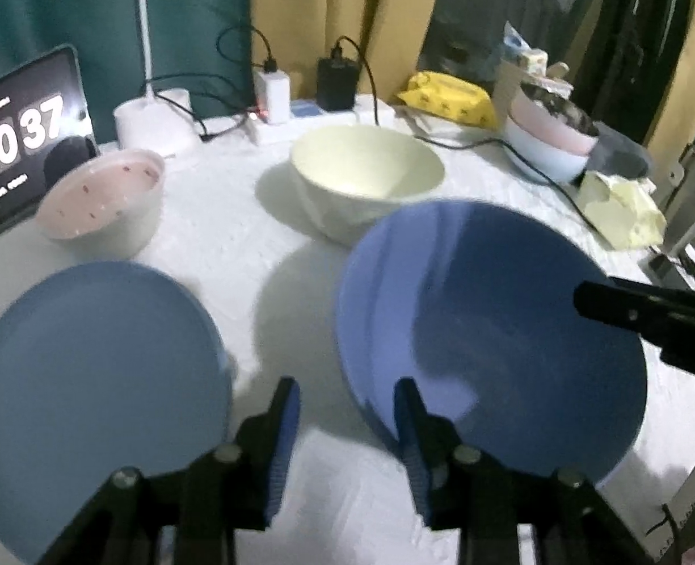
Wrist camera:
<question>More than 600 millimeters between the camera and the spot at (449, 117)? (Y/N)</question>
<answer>N</answer>
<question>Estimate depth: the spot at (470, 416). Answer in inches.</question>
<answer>6.9</answer>
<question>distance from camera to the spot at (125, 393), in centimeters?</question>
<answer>16.7</answer>
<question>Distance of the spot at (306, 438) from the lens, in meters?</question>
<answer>0.178</answer>
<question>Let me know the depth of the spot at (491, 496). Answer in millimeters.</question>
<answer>60</answer>
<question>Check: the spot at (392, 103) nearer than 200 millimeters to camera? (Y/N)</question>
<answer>N</answer>
